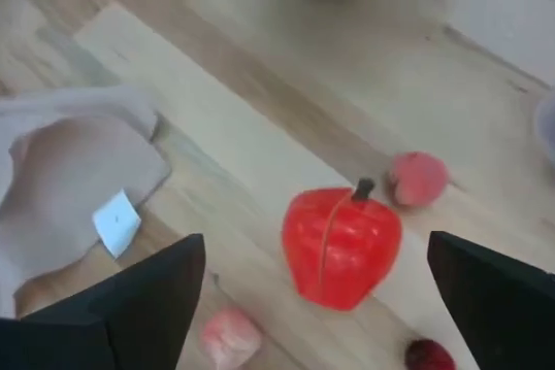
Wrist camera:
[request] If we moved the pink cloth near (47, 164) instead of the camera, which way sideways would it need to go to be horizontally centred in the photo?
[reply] right
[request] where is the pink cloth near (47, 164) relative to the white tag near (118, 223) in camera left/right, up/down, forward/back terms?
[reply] left by 5.1 cm; up by 3.7 cm; forward by 1.1 cm
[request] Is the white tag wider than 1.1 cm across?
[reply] yep
